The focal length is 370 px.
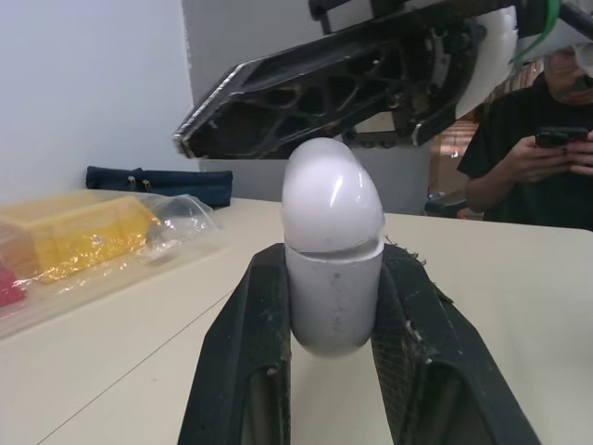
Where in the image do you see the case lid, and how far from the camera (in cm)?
[329,185], 7.1 cm

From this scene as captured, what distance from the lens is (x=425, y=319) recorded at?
2.48 inches

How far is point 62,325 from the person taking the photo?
336 mm

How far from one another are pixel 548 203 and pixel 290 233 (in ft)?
3.23

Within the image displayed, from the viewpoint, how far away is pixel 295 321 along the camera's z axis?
3.10 inches

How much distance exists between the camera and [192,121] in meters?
0.09

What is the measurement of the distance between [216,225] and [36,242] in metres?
0.20

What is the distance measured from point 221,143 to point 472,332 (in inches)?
2.67

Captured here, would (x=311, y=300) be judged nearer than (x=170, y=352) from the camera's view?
Yes

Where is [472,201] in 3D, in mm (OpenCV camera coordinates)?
(430, -52, 890)

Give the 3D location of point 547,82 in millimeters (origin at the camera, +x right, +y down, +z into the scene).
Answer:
(575, -321, 828)

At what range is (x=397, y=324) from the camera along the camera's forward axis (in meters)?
0.06

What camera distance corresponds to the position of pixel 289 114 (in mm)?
94

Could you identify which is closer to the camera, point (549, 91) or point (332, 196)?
point (332, 196)

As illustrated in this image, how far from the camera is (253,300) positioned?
0.221ft

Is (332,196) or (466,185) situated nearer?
(332,196)

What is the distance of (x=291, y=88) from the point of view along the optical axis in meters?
0.09

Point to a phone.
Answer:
(561,135)
